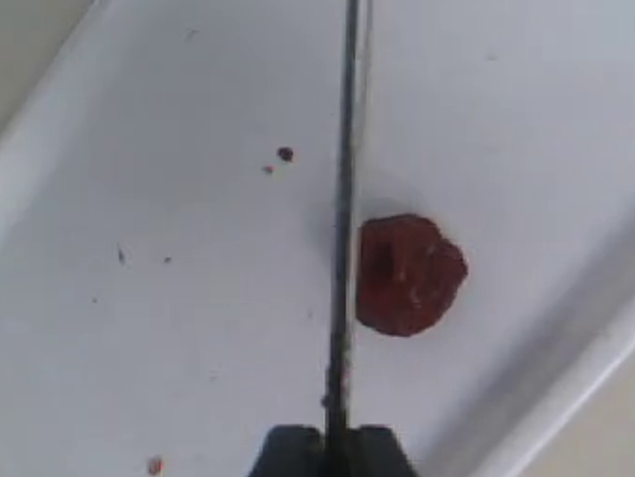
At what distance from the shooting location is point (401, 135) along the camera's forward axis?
227mm

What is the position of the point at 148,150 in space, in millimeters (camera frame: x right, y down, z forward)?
(-50, -26, 276)

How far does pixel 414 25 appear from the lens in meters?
0.232

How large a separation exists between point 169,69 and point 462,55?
0.317 feet

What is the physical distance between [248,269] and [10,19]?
153mm

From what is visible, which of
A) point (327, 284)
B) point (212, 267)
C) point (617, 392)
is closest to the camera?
point (617, 392)

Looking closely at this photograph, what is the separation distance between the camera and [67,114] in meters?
0.296

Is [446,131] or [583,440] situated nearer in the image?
[583,440]

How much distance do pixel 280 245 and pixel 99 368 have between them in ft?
0.227

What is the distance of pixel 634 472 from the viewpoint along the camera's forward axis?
0.597 feet

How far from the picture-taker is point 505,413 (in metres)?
0.195

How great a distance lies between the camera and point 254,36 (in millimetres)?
262

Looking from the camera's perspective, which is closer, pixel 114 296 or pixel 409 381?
pixel 409 381

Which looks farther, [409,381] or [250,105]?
[250,105]

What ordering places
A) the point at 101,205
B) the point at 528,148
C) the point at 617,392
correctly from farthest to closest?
the point at 101,205
the point at 528,148
the point at 617,392

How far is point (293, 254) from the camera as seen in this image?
0.779 ft

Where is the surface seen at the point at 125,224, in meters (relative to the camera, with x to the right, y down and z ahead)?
(-0.056, -0.004, 0.275)

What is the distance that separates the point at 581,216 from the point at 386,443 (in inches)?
4.05

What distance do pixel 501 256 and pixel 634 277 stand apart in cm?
3.0

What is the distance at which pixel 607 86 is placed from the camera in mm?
200

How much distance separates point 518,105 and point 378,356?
66 millimetres

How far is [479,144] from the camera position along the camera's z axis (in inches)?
8.44

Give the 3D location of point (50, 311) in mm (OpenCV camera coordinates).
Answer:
(-81, 22, 284)
